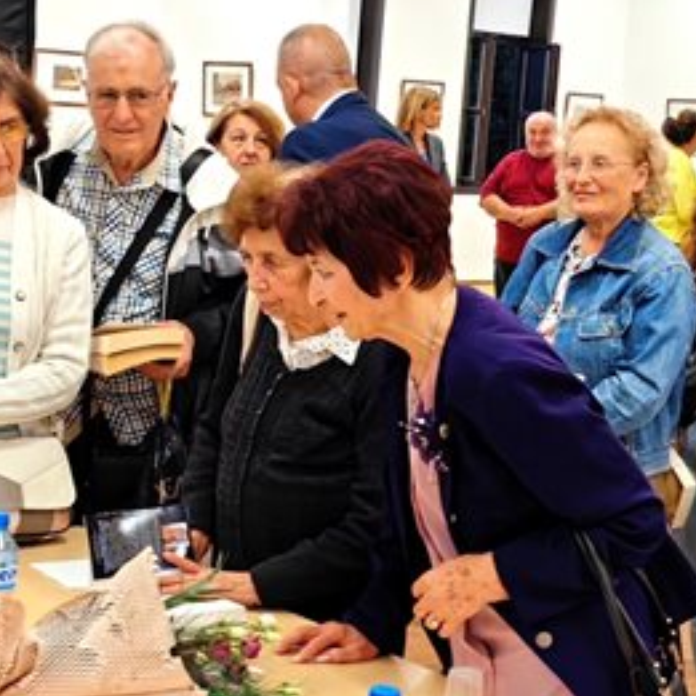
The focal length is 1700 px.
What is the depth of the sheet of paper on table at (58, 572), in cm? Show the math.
Edges: (31, 567), (90, 564)
Physical span ≈ 11.0 cm
Span in the image = √((90 − 31)² + (567 − 564)²) = 59 px
Distance = focal length × physical span / span in the image = 1700 × 11.0 / 59 = 316.9 cm
